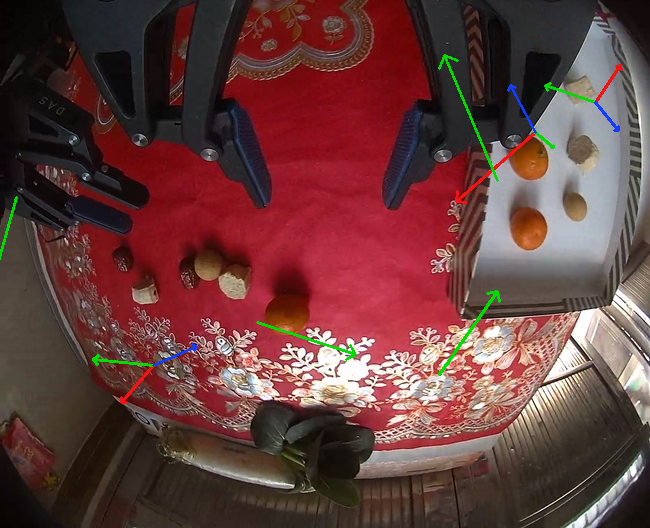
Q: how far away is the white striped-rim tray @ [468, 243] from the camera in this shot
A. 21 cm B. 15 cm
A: B
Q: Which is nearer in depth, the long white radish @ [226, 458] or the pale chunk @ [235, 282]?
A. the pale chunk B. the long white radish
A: A
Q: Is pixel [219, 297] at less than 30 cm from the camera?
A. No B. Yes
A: B
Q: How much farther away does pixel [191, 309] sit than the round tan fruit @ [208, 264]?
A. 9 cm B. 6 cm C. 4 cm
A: C
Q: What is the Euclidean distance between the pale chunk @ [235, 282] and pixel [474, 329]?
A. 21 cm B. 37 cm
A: A
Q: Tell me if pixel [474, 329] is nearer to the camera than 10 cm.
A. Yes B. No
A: B
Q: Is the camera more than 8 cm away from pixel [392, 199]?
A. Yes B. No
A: A
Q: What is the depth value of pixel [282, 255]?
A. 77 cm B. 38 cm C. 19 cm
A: C
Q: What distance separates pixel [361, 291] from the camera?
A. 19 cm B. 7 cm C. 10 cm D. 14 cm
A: A
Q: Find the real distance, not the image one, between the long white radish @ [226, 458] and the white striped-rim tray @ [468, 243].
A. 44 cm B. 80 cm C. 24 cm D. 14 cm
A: A
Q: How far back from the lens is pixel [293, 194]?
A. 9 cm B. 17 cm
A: B
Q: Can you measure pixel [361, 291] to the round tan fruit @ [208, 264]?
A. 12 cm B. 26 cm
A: A
